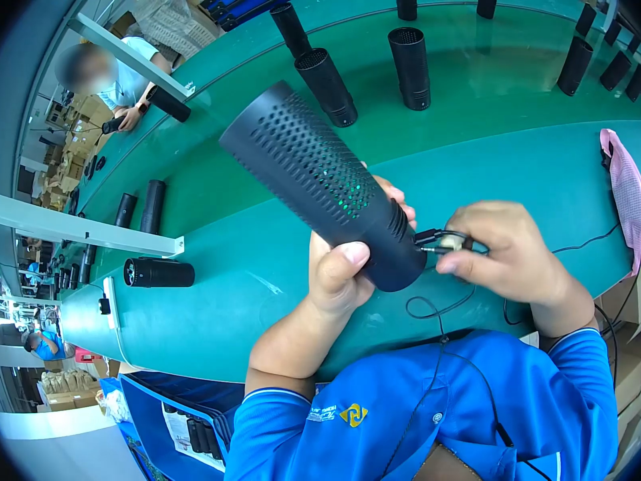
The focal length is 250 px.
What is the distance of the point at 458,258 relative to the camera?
15.3 cm

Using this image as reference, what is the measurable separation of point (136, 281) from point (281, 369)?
30.7 centimetres

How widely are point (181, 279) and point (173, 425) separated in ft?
2.59

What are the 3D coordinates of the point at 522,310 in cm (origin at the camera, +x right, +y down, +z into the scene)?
(31.5, 11.0, 27.5)

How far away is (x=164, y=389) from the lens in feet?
1.89

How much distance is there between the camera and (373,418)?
0.592 feet

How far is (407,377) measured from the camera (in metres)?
0.22

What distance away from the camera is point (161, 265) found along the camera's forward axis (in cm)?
41.6

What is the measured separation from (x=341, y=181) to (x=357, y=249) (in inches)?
1.68

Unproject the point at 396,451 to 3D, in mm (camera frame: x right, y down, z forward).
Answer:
(60, 169, 135)

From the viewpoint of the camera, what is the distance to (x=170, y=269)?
0.44m

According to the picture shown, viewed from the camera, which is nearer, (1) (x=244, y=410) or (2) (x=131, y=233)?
(1) (x=244, y=410)

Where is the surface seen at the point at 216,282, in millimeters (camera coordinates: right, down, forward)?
(-215, 88, 475)

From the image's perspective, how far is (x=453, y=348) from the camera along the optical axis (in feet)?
0.77

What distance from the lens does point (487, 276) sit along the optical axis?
5.82 inches

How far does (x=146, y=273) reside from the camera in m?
0.37

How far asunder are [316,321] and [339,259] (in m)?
0.11

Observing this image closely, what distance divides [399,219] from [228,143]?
0.387 feet

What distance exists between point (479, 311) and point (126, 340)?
97.2 cm
